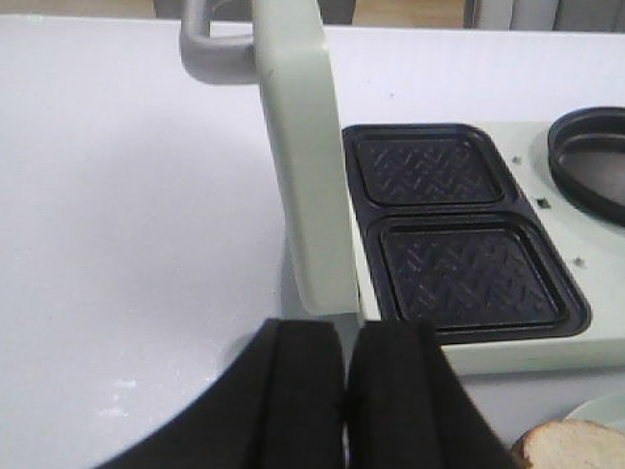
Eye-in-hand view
Estimate the distance that separates point 574,280 and point 122,357. (in inches) Tell me briefly.
Roughly 12.2 inches.
Tell me which of point 122,357 and point 481,19 sits nearer to the lens. Tell me briefly.
Point 122,357.
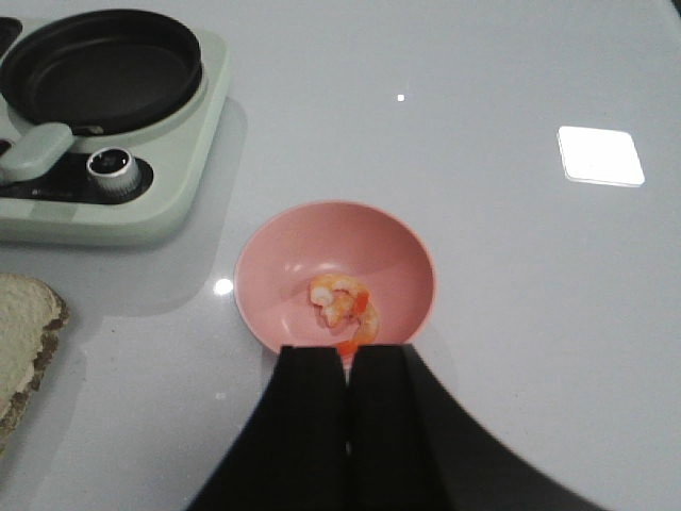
Estimate the distance that separates point 662,366 and point 337,474. (in inches) Tell me briefly.
Roughly 15.2 inches.
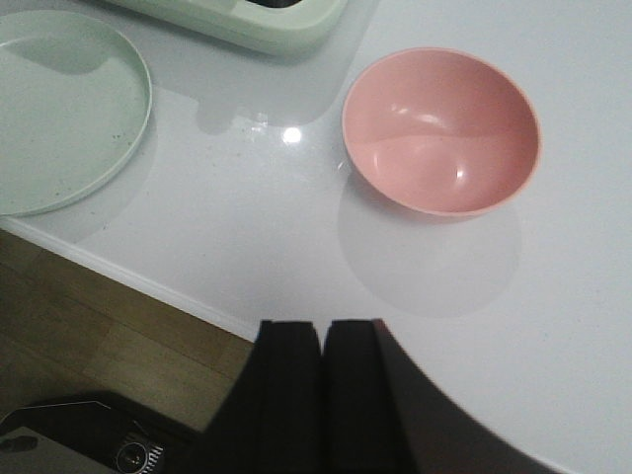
Estimate the distance that separates point 346,208 and point 203,286. (in inches) Tell me briefly.
Roughly 4.7 inches.
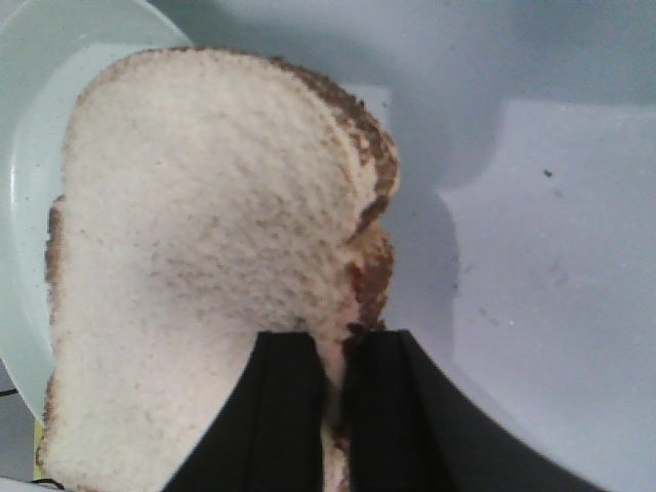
Estimate the distance that separates point 524,332 and point 264,94. (in inches) Tell me briefly.
Roughly 3.4 inches.
